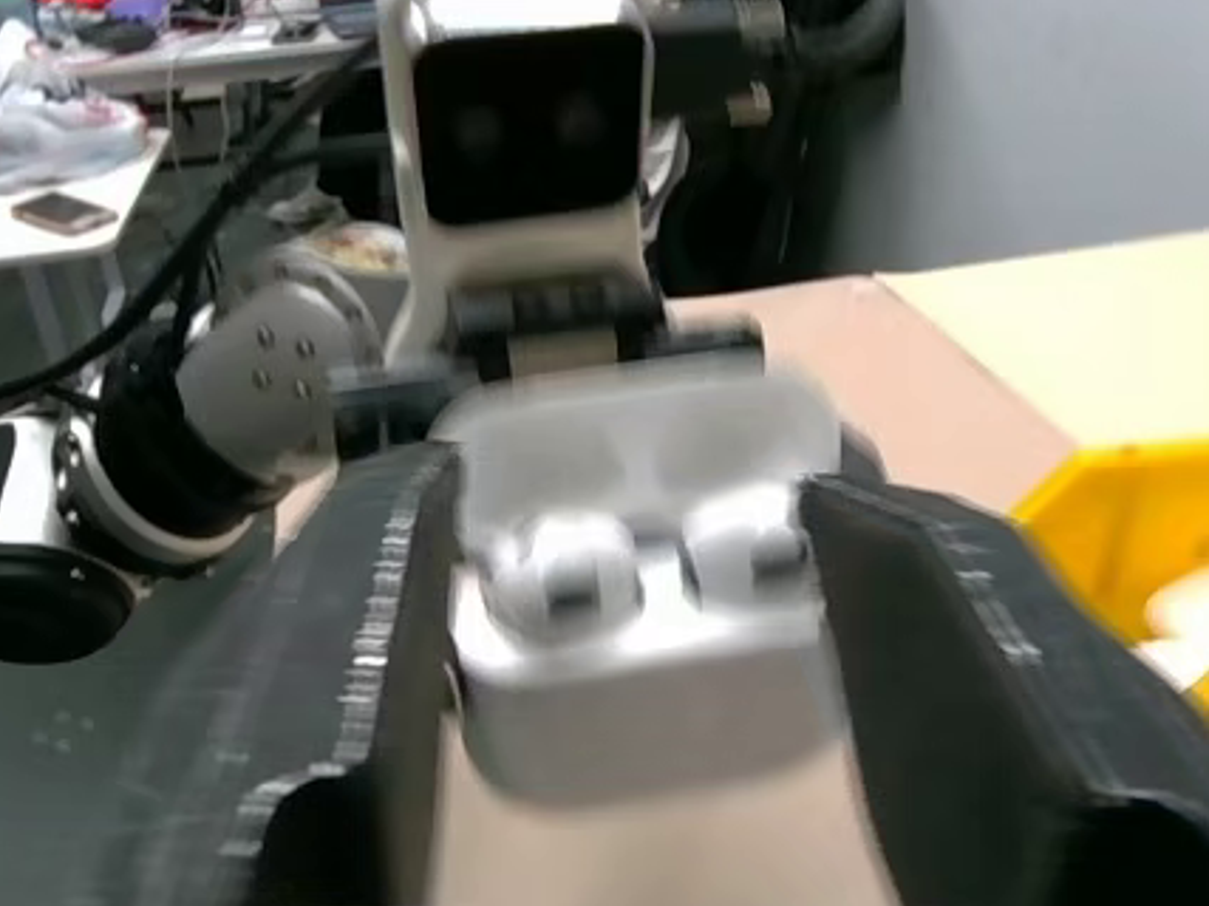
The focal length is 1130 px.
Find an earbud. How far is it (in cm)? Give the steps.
Position in the image: (559, 578)
Opposite edges: (484, 587), (636, 568)
Size in the image = √((636 - 484)² + (587 - 568)²) = 153 px
Physical size ≈ 1.7 cm
Distance from the camera = focal length × physical size / size in the image = 1130 × 1.7 / 153 = 12.6 cm
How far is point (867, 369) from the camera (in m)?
0.62
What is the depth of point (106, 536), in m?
0.32
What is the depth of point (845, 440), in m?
0.16
